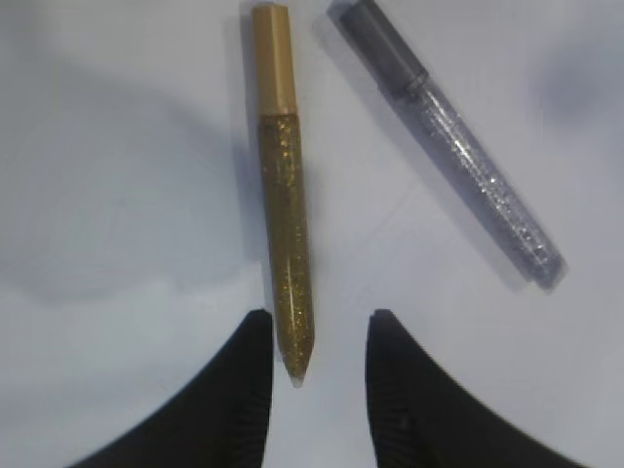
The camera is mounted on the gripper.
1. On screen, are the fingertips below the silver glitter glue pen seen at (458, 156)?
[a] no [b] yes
b
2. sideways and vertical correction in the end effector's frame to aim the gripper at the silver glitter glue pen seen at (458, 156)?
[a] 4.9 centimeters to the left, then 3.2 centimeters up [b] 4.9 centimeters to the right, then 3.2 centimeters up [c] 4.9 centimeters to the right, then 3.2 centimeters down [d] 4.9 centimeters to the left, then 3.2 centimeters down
b
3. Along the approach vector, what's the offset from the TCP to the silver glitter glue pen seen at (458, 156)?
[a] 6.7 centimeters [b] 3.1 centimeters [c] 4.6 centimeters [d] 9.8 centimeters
a
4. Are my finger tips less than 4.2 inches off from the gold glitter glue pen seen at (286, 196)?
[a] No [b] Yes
b
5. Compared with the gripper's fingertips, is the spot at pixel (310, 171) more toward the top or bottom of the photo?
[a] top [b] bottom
a
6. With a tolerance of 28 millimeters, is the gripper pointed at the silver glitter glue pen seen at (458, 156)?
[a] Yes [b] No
b
